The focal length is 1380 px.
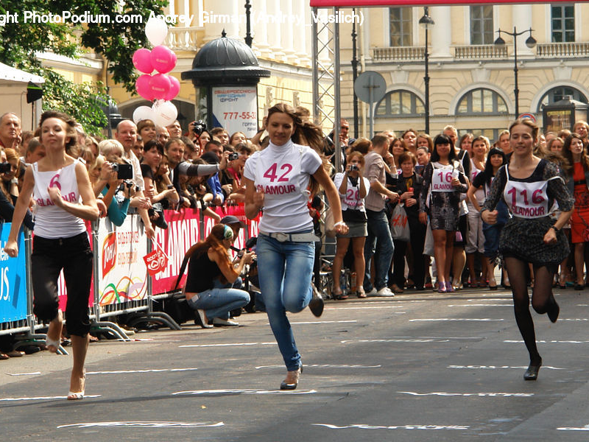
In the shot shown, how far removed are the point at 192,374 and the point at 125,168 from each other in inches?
103

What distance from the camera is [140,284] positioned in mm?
14406

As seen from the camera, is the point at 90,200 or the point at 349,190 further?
the point at 349,190

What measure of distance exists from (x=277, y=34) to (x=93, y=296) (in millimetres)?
44003

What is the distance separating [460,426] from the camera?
7.56 m

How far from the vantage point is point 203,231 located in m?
16.3

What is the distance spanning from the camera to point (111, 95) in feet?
170

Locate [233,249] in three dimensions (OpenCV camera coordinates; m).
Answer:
(-0.68, 0.31, 15.32)

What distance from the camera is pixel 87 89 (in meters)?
35.0

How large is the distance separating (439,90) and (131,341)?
67.7m

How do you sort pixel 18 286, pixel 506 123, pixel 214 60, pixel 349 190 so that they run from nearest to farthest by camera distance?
pixel 18 286 → pixel 349 190 → pixel 214 60 → pixel 506 123

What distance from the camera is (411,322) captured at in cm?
1412

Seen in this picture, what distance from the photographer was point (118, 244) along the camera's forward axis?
1387 cm

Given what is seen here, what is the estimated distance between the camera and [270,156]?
30.9 feet

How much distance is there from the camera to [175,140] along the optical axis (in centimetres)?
1543

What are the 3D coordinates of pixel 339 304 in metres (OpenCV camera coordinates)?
(0.56, 1.03, 17.00)

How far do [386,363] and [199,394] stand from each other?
199cm

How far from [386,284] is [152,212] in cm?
481

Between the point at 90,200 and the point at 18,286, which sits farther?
the point at 18,286

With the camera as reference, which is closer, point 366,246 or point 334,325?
point 334,325

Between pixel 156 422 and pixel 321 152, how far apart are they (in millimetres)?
2816

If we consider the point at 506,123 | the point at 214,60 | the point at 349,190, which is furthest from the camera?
the point at 506,123

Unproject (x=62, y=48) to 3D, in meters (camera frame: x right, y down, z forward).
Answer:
(-5.74, -4.25, 34.19)
